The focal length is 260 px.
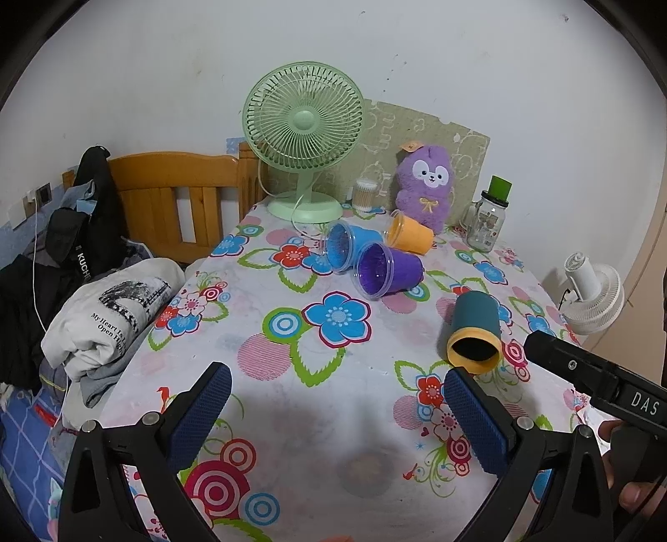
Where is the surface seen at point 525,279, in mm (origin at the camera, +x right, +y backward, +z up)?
(450, -488, 27)

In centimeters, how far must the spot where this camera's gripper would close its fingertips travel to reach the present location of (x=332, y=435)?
11.3

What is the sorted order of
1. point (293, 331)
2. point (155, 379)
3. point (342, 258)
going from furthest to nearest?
point (342, 258) → point (293, 331) → point (155, 379)

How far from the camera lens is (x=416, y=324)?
325 millimetres

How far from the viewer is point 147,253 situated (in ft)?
2.31

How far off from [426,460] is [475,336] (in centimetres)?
13.6

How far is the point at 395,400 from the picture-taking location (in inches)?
9.18

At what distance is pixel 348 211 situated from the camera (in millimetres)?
611

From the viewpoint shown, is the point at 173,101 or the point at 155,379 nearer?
the point at 155,379

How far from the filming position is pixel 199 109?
0.50 meters

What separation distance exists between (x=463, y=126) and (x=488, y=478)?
2.344ft

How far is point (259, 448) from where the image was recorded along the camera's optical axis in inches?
6.95

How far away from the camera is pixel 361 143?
56.3 centimetres

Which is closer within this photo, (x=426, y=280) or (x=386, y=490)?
(x=386, y=490)

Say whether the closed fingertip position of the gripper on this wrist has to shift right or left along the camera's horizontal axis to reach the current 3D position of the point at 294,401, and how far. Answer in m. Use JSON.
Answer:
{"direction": "left", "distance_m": 0.037}

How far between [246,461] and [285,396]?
7.4 centimetres

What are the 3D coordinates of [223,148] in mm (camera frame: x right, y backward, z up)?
(-305, -571, 387)

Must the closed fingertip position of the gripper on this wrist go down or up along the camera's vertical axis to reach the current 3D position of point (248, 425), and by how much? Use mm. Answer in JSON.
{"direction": "down", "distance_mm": 82}

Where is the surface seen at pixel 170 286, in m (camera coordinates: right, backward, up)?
(-0.378, -0.501, 0.010)

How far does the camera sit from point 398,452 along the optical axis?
0.617 feet

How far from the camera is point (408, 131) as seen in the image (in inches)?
20.97

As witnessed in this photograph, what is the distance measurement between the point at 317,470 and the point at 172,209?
0.80 meters

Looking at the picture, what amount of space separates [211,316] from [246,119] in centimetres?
34.0

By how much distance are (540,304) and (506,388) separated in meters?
0.29

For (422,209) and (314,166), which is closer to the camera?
(314,166)

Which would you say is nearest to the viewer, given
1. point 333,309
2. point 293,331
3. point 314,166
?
point 293,331

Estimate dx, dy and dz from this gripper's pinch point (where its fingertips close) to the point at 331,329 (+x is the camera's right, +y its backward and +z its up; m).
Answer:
(-0.005, -0.167, -0.011)
